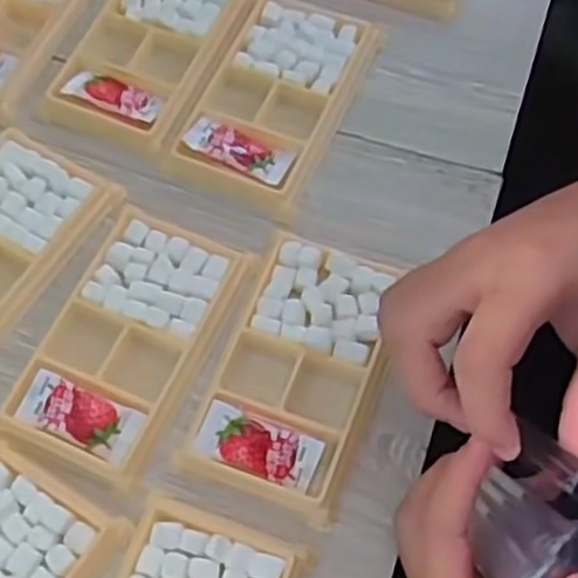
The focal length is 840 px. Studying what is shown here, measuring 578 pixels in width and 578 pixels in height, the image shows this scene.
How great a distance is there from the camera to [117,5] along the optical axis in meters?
0.529

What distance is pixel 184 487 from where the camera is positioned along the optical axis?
389 millimetres

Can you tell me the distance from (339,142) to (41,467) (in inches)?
9.32

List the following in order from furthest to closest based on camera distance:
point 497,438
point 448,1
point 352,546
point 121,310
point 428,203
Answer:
point 448,1
point 428,203
point 121,310
point 352,546
point 497,438

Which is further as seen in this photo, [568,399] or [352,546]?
[352,546]

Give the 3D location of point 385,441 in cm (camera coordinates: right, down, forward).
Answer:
(4.6, 7.3, 40.0)

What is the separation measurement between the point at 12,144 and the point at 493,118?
26.9 cm

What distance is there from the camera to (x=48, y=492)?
38.2 centimetres

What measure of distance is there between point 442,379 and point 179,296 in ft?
0.528

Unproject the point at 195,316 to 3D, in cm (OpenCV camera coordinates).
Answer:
(-4.7, 1.4, 42.1)

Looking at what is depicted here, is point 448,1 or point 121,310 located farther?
point 448,1

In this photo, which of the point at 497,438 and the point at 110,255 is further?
the point at 110,255

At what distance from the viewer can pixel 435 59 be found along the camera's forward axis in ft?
1.677

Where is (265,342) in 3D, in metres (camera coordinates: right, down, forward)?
(-0.012, 0.026, 0.415)

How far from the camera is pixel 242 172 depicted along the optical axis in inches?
18.21

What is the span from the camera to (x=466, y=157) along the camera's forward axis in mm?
476

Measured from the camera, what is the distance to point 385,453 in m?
0.397

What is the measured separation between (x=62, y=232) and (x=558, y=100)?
471 mm

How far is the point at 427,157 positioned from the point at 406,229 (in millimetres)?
49

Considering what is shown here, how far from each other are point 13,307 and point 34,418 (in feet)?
0.207

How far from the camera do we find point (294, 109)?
490mm

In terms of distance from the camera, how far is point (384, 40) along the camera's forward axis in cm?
51.2

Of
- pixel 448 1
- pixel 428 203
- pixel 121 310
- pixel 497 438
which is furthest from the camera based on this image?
pixel 448 1
